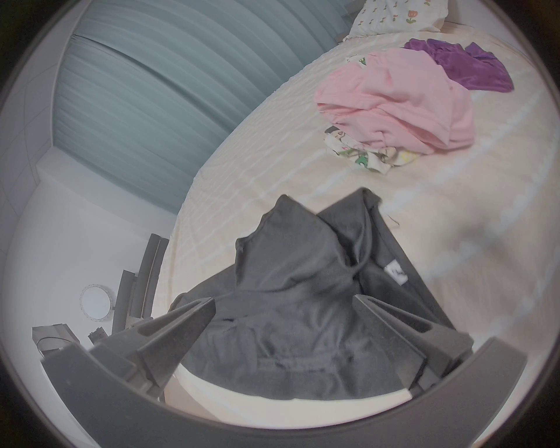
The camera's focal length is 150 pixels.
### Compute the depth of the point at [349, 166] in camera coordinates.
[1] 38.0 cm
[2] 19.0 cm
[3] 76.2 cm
[2] 19.0 cm

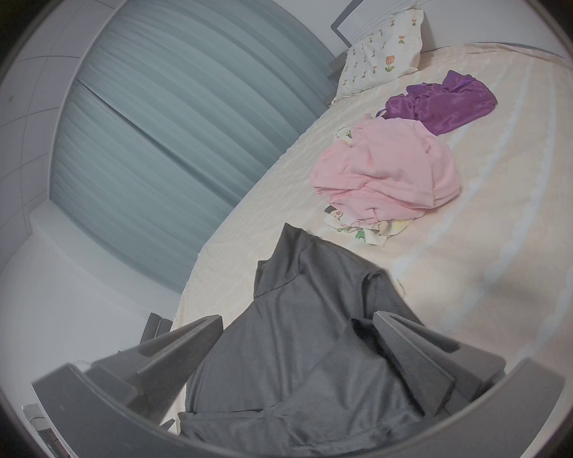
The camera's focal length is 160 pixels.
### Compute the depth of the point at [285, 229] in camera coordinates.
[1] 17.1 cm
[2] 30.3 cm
[2] 30.3 cm

